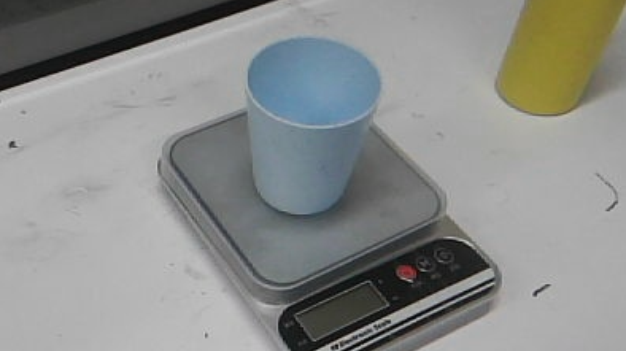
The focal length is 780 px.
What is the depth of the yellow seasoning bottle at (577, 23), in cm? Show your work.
Actual size ≈ 6.2 cm
Edge pixels: (526, 0), (608, 37)
Size in pixels = √((608 - 526)² + (37 - 0)²) = 90 px
Depth = focal length × actual size / size in pixels = 780 × 6.2 / 90 = 53.7 cm
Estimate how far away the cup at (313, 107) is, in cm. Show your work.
Actual size ≈ 10.1 cm
Edge pixels: (313, 37), (313, 213)
Size in pixels = 213 - 37 = 176 px
Depth = focal length × actual size / size in pixels = 780 × 10.1 / 176 = 44.8 cm
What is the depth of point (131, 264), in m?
0.50
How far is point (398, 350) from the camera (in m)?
0.46
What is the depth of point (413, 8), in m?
0.68
